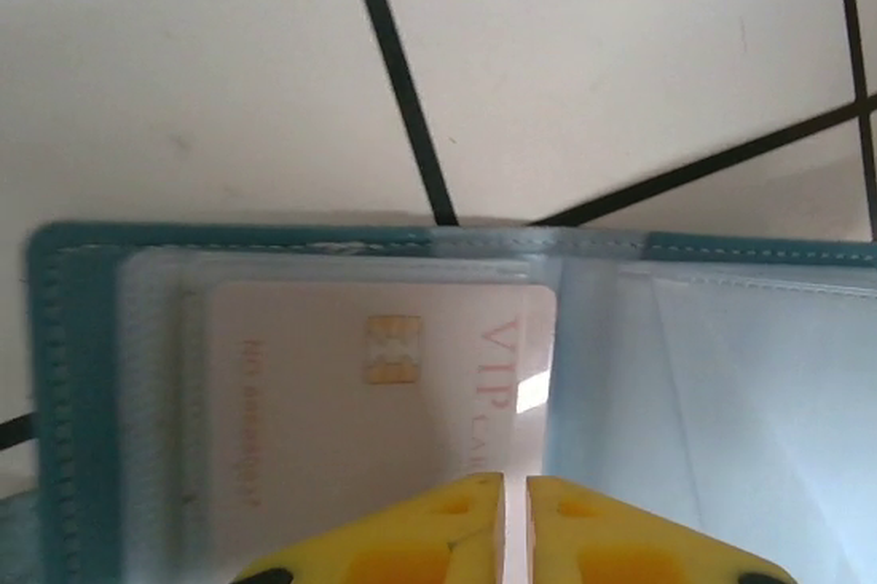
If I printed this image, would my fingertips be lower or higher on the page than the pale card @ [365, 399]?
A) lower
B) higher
A
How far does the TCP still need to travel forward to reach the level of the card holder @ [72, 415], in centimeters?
0.6 cm
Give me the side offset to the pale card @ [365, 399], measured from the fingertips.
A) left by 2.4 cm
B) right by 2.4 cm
A
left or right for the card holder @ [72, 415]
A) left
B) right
A
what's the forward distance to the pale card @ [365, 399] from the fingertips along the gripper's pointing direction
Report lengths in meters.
0.012 m
